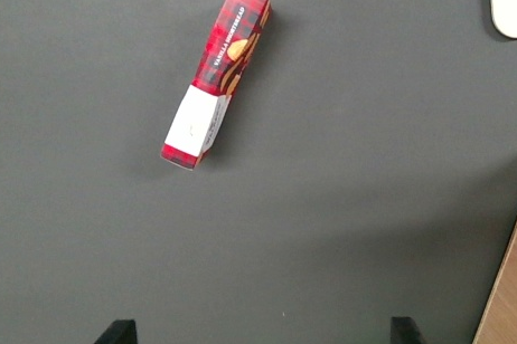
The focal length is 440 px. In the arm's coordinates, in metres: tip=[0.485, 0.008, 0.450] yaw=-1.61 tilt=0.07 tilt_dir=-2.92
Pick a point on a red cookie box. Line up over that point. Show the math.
Red cookie box: at (215, 74)
Where the gripper would land: (276, 146)
Gap right in the picture ≈ -0.065 m
Gap up in the picture ≈ 0.096 m
Picture right, in the arm's axes = (cos(yaw), sin(yaw)) = (cos(-1.61), sin(-1.61)) = (-0.039, -0.999)
Picture up, in the arm's axes = (-sin(yaw), cos(yaw)) = (0.999, -0.039)
Move = gap right × picture right + gap up × picture up = -0.065 × (-0.039, -0.999) + 0.096 × (0.999, -0.039) = (0.098, 0.061) m
New position = tip + move = (0.485, 0.008) + (0.098, 0.061) = (0.583, 0.069) m
Distance to move = √(0.098² + 0.061²) = 0.115 m
Lined up before the move (within 0.02 m)? 0.115 ≥ 0.02, so no
